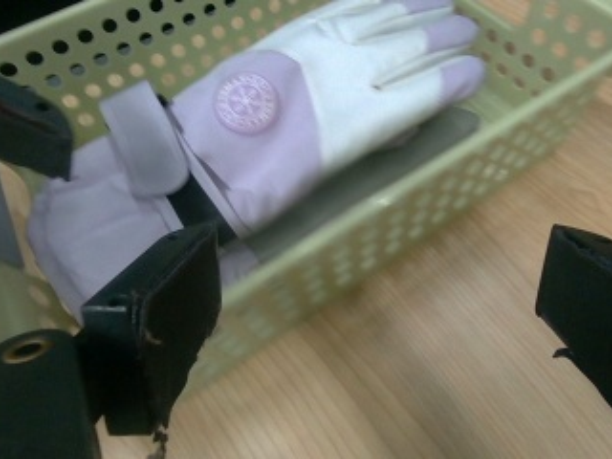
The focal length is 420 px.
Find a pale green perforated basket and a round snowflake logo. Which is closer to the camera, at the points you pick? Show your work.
Pale green perforated basket: pixel (109, 43), depth ~ 24.2 cm
Round snowflake logo: pixel (247, 104), depth ~ 19.2 cm
Compare the depths: 19.2 < 24.2
Closer to the camera: round snowflake logo
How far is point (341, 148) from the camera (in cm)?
18.4
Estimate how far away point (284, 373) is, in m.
0.20
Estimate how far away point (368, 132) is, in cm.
18.7
